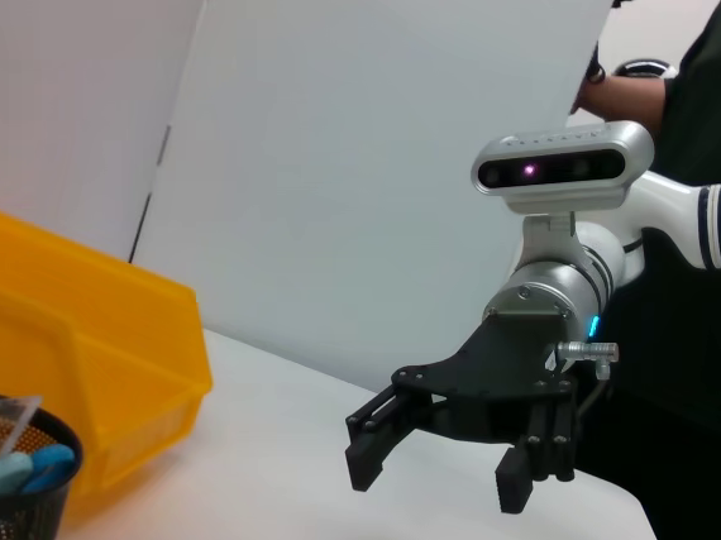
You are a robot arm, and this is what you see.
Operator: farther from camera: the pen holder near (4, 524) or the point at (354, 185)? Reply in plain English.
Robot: Comparing how far the pen holder near (4, 524) and the point at (354, 185) are from the camera, the farther is the point at (354, 185).
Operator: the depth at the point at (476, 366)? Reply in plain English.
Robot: The z-distance from the camera to the point at (476, 366) is 0.402 m.
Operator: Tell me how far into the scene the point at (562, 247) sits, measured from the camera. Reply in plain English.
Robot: From the lens, the point at (562, 247) is about 0.474 m away.
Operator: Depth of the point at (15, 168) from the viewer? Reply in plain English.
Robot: The depth of the point at (15, 168) is 0.609 m.
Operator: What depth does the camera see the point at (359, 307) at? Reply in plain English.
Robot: The range from the camera to the point at (359, 307) is 0.862 m.
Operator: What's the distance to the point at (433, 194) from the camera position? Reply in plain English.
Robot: The point at (433, 194) lies at roughly 0.832 m from the camera.
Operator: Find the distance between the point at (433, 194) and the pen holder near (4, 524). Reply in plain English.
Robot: The 3D distance between the point at (433, 194) and the pen holder near (4, 524) comes to 0.622 m.
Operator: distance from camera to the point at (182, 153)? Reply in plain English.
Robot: From the lens, the point at (182, 153) is about 0.846 m away.
